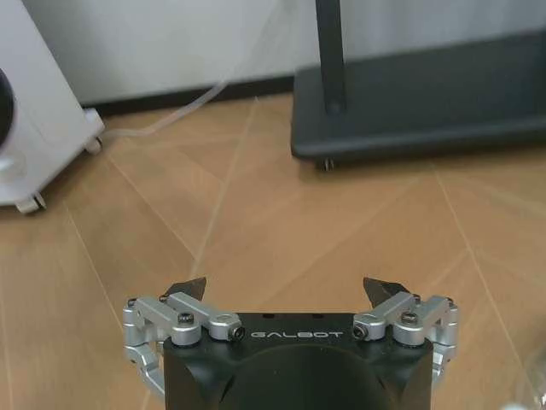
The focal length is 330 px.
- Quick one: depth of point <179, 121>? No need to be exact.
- around 98 cm
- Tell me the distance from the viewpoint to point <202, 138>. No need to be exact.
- around 87 cm
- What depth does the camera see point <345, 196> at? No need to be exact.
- around 59 cm
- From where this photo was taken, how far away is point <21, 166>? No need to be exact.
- around 65 cm
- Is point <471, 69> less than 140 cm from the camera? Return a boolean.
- true
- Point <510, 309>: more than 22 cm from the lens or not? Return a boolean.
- true
